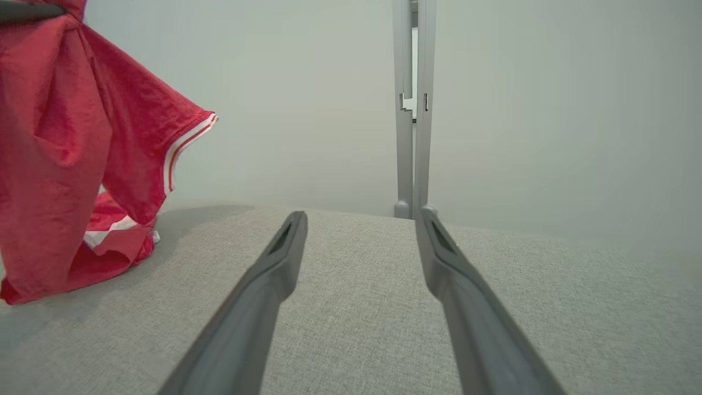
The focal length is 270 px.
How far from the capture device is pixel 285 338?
0.701 ft

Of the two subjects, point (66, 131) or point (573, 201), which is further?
point (573, 201)

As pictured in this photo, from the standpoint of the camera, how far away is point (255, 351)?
64mm

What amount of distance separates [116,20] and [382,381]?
1.150 metres

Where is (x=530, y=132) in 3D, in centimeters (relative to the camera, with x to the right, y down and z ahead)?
(35.4, -12.6, 53.1)

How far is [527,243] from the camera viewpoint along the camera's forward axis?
31.0cm

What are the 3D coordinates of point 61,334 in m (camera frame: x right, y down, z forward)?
(-0.272, 0.130, 0.237)

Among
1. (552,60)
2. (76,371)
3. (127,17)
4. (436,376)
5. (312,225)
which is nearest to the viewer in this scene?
(436,376)

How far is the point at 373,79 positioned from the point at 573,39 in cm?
36.8

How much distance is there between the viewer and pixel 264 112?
0.739m

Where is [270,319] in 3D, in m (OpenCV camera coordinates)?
(-0.022, 0.034, 0.074)

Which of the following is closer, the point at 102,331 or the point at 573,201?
the point at 102,331

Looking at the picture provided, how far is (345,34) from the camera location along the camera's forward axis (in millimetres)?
587

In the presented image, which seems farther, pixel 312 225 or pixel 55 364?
pixel 312 225

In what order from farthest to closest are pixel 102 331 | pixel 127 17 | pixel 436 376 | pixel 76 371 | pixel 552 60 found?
pixel 127 17, pixel 552 60, pixel 102 331, pixel 76 371, pixel 436 376

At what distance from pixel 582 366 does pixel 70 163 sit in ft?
1.471

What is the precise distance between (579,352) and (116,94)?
19.84 inches

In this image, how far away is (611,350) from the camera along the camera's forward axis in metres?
0.181

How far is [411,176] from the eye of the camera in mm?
673

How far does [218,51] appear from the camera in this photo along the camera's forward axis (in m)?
0.708

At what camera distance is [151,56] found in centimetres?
79.0

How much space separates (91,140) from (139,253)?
14.2 cm

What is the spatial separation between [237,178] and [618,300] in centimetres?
90.3
